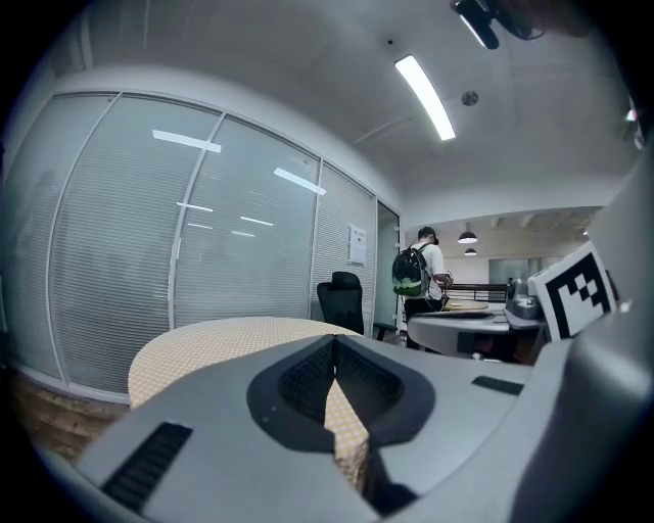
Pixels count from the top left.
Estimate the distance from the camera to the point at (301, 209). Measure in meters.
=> The camera is 1.36 m from the point at (301, 209).
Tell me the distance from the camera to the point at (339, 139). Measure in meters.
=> About 1.75 m.
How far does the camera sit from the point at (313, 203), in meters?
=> Its depth is about 1.45 m.
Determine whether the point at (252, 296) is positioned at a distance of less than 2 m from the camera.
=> yes
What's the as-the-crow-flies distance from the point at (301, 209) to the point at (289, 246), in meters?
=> That's roughly 0.37 m.
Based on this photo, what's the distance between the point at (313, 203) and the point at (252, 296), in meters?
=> The distance is about 1.00 m.
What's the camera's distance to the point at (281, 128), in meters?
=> 1.21 m, roughly.
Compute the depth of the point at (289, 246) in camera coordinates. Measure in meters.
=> The depth is 1.27 m.
